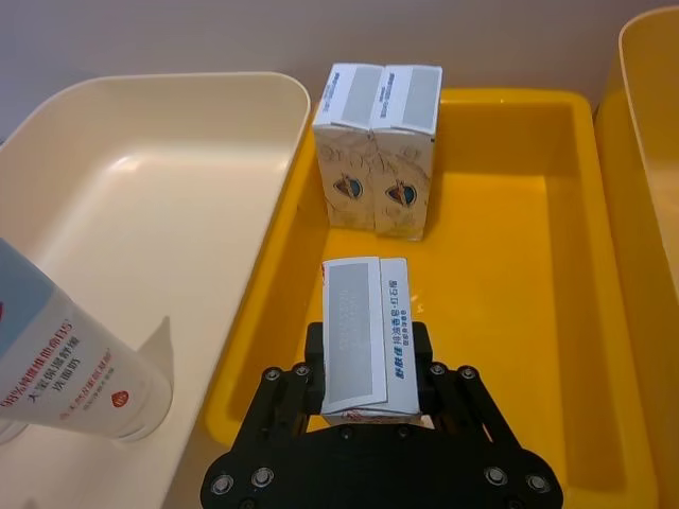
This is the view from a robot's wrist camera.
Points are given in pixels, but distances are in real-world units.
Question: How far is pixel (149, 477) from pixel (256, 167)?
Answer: ~25.2 cm

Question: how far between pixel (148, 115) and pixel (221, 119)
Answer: Somewhere around 7.2 cm.

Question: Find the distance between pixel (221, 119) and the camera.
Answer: 36.2 cm from the camera.

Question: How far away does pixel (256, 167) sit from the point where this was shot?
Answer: 37.6 cm or so.

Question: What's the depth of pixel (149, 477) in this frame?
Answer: 24.7 cm.

